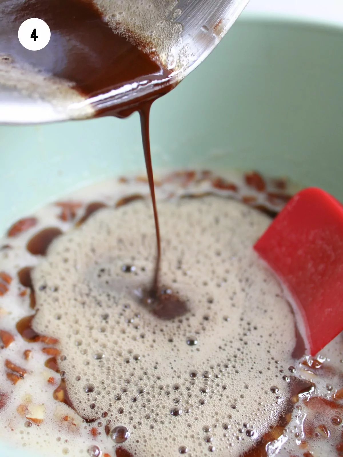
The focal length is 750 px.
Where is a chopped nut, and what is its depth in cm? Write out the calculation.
Position in the image: (21, 226)
Opposite edges: (7, 234), (36, 219)
Size in pixels = √((36 - 7)² + (234 - 219)²) = 33 px
True size ≈ 1.5 cm
Depth = focal length × true size / size in pixels = 750 × 1.5 / 33 = 34.1 cm
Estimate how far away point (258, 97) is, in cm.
34.9
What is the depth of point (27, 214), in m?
0.351
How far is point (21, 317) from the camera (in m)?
0.311
